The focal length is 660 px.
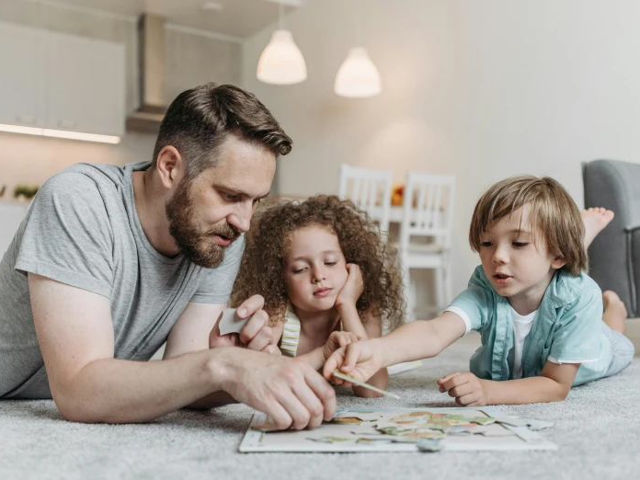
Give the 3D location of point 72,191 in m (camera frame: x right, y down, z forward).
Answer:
(-0.42, -0.08, 1.11)

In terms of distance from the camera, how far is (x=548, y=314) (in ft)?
4.63

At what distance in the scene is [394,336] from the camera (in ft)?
4.24

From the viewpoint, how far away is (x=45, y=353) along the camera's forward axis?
3.38 ft

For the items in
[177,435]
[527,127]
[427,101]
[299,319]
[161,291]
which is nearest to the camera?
[177,435]

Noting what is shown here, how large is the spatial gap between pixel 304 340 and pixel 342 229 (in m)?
0.31

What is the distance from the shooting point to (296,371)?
90 cm

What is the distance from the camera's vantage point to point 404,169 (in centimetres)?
486

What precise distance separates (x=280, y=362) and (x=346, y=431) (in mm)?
165

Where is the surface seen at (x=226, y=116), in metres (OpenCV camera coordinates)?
(-0.16, -0.22, 1.17)

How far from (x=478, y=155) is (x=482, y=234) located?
2937 mm

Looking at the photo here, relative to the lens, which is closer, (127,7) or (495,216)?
(495,216)

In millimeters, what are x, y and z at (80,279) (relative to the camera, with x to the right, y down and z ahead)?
(-377, 61, 1032)

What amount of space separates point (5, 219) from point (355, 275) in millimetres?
4345

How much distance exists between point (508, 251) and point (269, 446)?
2.38ft

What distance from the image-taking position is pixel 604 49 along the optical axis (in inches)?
139

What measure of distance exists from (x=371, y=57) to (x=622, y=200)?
124 inches

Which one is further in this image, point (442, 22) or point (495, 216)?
point (442, 22)

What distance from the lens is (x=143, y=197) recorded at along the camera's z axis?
1.24m

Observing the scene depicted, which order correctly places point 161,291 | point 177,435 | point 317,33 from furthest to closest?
point 317,33
point 161,291
point 177,435

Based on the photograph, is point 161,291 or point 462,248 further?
point 462,248

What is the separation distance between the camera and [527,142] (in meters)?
3.94

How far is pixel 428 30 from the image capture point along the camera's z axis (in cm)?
467
